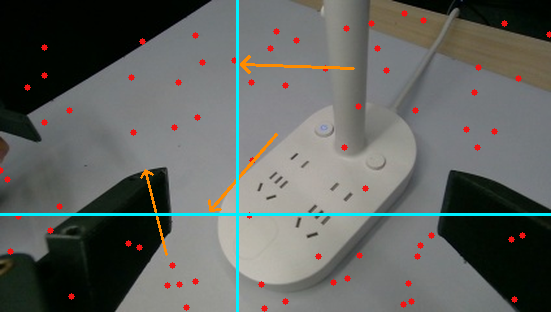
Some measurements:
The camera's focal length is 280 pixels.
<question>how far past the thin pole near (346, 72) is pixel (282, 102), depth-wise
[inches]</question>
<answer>~6 in</answer>
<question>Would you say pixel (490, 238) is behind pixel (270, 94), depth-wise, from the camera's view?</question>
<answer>no</answer>
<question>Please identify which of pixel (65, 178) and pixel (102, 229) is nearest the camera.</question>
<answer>pixel (102, 229)</answer>
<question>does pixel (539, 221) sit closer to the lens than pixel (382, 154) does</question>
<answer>yes</answer>
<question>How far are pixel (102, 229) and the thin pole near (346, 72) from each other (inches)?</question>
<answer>~6 in</answer>
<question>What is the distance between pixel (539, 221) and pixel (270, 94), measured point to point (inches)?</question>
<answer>~11 in</answer>
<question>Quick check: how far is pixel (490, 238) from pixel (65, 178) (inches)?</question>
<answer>~16 in</answer>
